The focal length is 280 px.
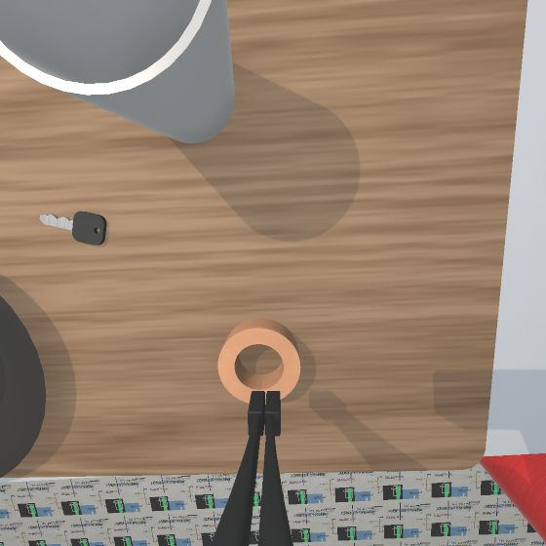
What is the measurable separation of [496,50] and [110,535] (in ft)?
6.324

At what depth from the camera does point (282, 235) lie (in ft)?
0.606

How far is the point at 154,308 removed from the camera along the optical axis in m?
0.196

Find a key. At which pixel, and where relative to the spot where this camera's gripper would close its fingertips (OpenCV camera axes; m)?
(80, 226), offset (-0.123, -0.098, 0.038)

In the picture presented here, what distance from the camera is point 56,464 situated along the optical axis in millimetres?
221

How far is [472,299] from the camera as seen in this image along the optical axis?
18.9 centimetres

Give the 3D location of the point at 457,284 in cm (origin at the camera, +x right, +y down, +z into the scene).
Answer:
(12.4, 0.7, 18.7)

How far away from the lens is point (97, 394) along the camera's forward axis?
0.209m

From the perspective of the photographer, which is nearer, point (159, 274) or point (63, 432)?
point (159, 274)

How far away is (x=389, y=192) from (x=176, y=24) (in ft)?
0.496

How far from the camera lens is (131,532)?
126.2 centimetres

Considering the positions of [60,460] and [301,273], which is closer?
[301,273]

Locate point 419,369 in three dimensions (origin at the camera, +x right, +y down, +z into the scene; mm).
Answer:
(104, 68, 198)

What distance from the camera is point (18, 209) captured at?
187 millimetres

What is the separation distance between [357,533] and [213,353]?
1.552 meters

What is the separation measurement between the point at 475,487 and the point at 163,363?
1579 millimetres

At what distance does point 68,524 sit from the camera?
126.3cm

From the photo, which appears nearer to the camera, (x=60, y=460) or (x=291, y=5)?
(x=291, y=5)

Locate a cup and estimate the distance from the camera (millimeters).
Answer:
(126, 49), 144 millimeters
